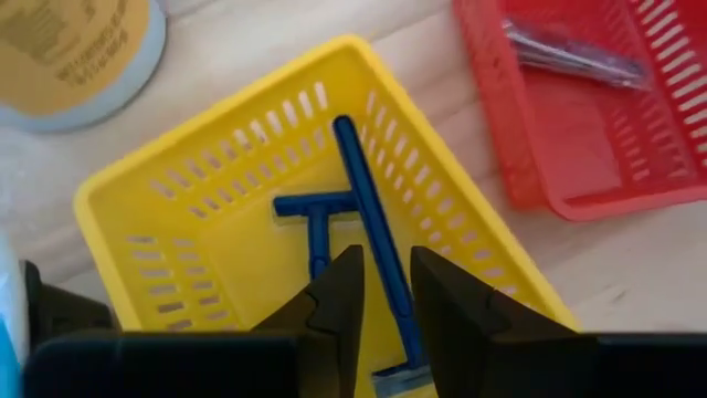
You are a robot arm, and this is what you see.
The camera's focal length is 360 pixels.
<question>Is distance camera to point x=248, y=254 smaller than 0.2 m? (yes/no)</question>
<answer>Yes</answer>
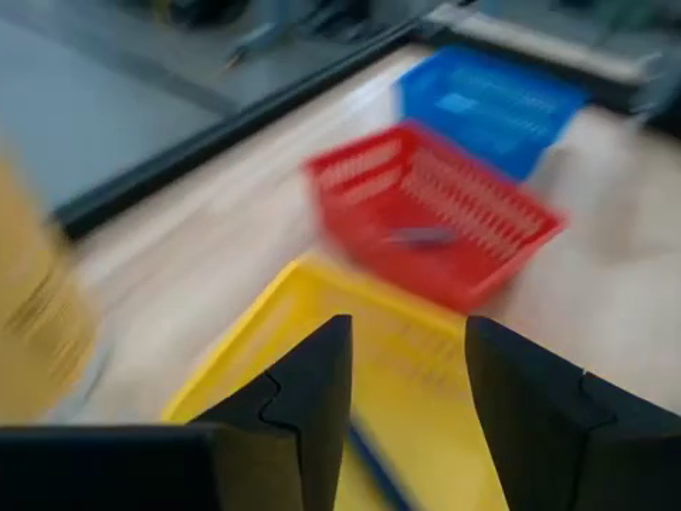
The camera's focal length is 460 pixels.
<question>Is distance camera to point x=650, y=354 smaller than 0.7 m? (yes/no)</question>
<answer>Yes</answer>
